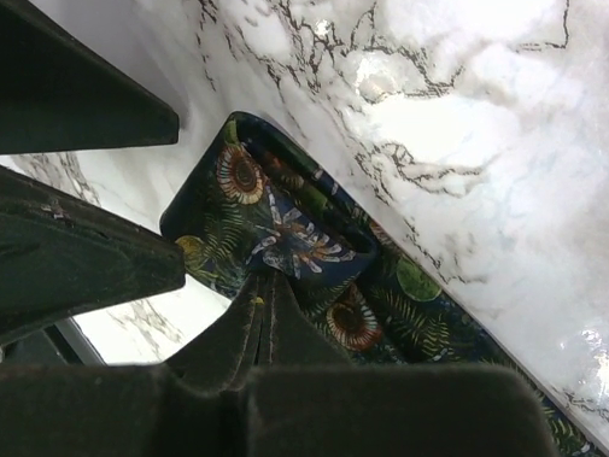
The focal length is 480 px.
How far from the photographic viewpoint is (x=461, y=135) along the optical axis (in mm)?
127

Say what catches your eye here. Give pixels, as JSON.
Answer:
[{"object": "tie", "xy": [297, 236]}]

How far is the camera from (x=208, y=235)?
5.54 inches

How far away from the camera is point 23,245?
0.309 feet

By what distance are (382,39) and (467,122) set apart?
0.032 meters

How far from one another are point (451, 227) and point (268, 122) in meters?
0.065

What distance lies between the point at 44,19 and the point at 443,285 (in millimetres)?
142

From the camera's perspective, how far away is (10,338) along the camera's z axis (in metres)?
0.107

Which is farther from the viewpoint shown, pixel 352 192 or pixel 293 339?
pixel 352 192

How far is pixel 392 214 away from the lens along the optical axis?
0.144 metres

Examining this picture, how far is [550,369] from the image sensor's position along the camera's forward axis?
13.9 cm

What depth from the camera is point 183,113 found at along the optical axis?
0.168 metres

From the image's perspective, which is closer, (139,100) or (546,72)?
(546,72)

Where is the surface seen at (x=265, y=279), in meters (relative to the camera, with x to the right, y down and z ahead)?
(-0.011, 0.015, 0.139)

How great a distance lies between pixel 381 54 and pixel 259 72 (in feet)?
0.131

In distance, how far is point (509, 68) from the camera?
0.116 meters

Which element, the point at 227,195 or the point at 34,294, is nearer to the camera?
the point at 34,294

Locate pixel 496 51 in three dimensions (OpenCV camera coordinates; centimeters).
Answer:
(4.7, -4.3, 11.6)
